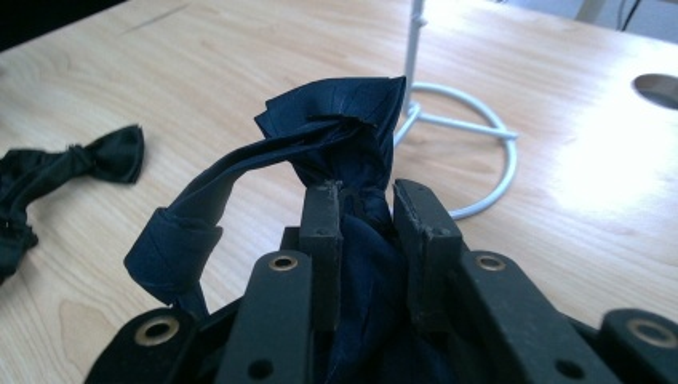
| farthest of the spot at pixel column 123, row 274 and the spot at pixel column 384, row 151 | The spot at pixel column 123, row 274 |
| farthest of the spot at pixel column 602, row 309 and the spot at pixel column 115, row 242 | The spot at pixel column 115, row 242 |
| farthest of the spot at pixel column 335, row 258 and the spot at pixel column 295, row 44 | The spot at pixel column 295, row 44 |
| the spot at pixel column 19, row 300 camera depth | 187 mm |
